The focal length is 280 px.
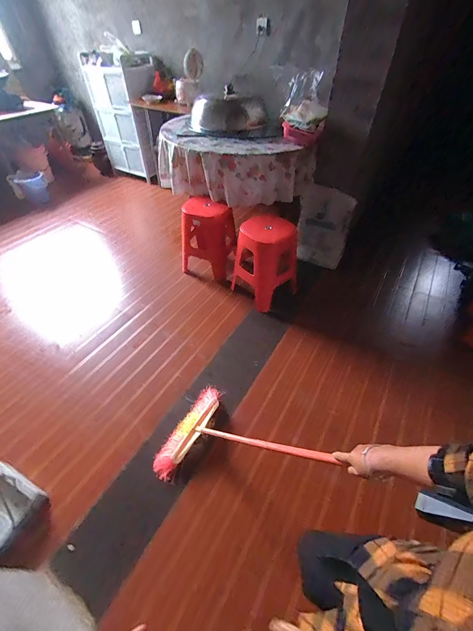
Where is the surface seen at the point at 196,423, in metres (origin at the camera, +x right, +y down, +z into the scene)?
(-0.178, 0.481, 1.227)

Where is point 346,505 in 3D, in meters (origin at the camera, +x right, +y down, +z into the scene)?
(0.453, 0.782, 1.139)

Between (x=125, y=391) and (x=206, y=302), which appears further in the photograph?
(x=206, y=302)

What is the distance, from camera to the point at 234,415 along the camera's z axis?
1.33 metres

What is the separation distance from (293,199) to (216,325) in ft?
3.15

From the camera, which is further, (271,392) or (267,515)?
(271,392)

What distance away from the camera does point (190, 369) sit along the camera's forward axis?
148.3cm

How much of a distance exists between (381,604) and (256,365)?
1230 mm

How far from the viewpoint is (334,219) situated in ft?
5.98

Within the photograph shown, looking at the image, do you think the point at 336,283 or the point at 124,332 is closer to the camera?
the point at 124,332

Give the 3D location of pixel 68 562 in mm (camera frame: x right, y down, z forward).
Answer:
(-567, 834, 934)

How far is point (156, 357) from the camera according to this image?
153.1 centimetres

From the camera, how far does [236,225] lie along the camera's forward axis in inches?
79.40

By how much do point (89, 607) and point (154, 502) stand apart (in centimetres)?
34.4

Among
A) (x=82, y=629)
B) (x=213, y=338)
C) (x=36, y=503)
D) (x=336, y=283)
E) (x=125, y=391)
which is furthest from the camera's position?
(x=336, y=283)

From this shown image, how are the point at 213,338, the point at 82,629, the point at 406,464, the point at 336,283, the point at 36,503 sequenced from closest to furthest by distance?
the point at 406,464
the point at 82,629
the point at 36,503
the point at 213,338
the point at 336,283

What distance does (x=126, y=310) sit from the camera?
1.81 m

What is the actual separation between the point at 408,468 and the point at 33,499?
4.148 ft

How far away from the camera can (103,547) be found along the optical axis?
1009mm

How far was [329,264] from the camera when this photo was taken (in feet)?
6.57

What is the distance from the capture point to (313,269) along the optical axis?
1996 mm

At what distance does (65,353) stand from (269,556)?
141.0cm

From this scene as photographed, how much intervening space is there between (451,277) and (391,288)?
1.191ft
